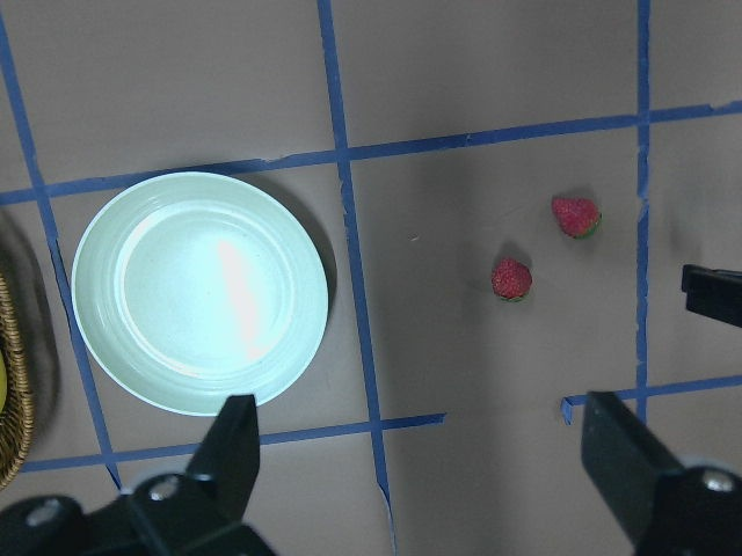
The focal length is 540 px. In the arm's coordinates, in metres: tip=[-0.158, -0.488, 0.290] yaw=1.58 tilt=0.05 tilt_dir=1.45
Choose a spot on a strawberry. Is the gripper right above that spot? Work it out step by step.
Strawberry: pixel (511, 277)
Going straight down, the gripper lands at: (383, 248)
Offset right in the image ~ 0.099 m
Offset up in the image ~ -0.021 m
Image right, in the arm's axes = (cos(yaw), sin(yaw)) = (cos(1.58), sin(1.58)) = (-0.009, 1.000)
Image up, in the arm's axes = (-sin(yaw), cos(yaw)) = (-1.000, -0.009)
Move = offset right * image right + offset up * image up = 0.099 * (-0.009, 1.000) + (-0.021) * (-1.000, -0.009) = (0.020, 0.099) m
Target = tip + move = (-0.158, -0.488) + (0.020, 0.099) = (-0.138, -0.389) m
Distance to move = sqrt(0.020**2 + 0.099**2) = 0.101 m
Lined up (within 0.02 m)? 0.101 >= 0.02, so no
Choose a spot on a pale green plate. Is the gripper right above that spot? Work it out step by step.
Pale green plate: pixel (199, 283)
Going straight down, the gripper lands at: (383, 248)
Offset right in the image ~ -0.149 m
Offset up in the image ~ -0.025 m
Image right, in the arm's axes = (cos(yaw), sin(yaw)) = (cos(1.58), sin(1.58)) = (-0.009, 1.000)
Image up, in the arm's axes = (-sin(yaw), cos(yaw)) = (-1.000, -0.009)
Move = offset right * image right + offset up * image up = -0.149 * (-0.009, 1.000) + (-0.025) * (-1.000, -0.009) = (0.026, -0.149) m
Target = tip + move = (-0.158, -0.488) + (0.026, -0.149) = (-0.132, -0.637) m
Distance to move = sqrt(0.026**2 + (-0.149)**2) = 0.151 m
Lined up (within 0.02 m)? 0.151 >= 0.02, so no
